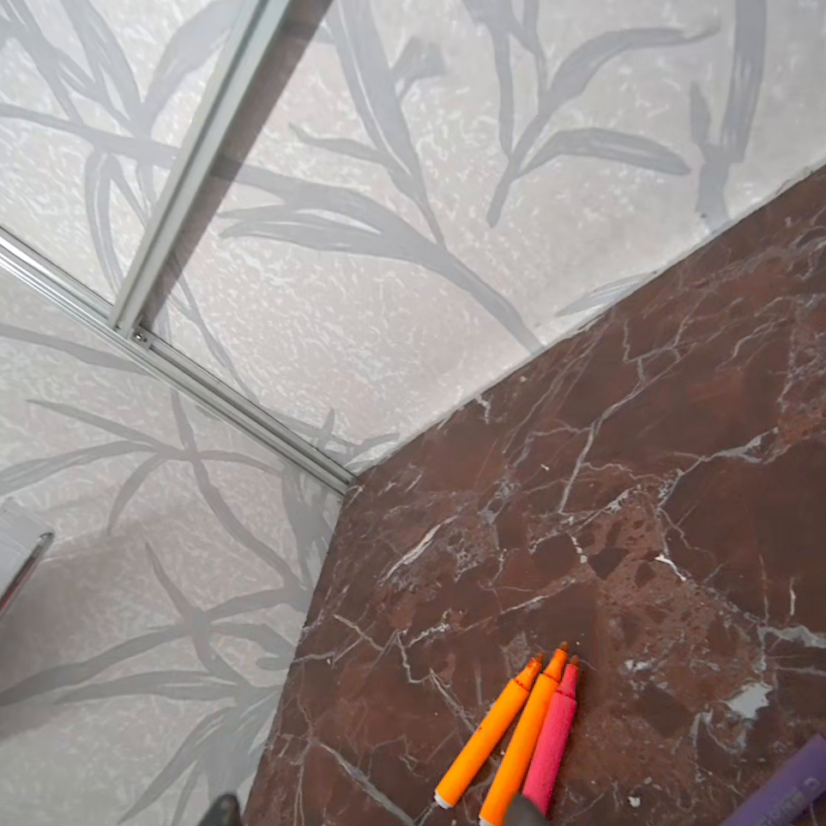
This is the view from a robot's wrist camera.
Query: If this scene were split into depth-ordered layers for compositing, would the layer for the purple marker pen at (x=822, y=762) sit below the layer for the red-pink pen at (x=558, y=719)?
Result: No.
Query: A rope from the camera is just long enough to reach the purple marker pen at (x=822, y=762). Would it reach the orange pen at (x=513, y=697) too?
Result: No.
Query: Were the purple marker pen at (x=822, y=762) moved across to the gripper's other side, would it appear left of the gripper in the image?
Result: Yes.
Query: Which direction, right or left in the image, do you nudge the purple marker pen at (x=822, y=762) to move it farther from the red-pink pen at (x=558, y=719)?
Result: Right.
